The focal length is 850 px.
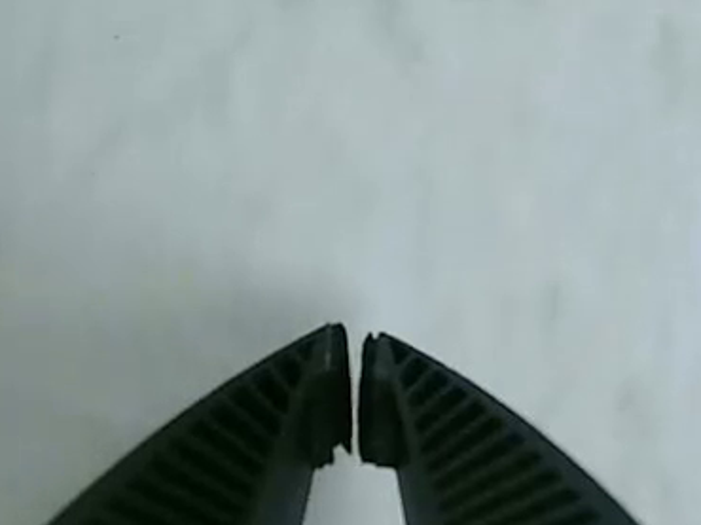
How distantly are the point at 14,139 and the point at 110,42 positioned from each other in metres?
0.022

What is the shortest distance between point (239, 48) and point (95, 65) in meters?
0.023

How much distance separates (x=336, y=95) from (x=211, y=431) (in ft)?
0.215

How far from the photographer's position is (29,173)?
0.140m

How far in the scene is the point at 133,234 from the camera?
0.142 meters

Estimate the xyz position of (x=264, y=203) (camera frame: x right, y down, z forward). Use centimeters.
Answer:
(-1.5, -1.0, 14.5)

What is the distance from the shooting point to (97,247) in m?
0.141

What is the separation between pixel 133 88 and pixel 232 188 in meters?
0.022

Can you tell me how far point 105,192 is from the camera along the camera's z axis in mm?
141

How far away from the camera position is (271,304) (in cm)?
14.6

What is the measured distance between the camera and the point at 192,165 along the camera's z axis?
0.143 m

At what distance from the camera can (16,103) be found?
0.457 feet

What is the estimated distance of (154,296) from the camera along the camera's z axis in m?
0.143

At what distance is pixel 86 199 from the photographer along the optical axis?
141mm

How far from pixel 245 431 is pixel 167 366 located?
0.040 metres

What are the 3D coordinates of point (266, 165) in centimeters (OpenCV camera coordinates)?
(-1.4, -1.6, 14.5)

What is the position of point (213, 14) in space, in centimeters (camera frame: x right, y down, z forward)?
(-2.3, -4.1, 14.2)

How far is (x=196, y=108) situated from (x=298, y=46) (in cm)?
2.0
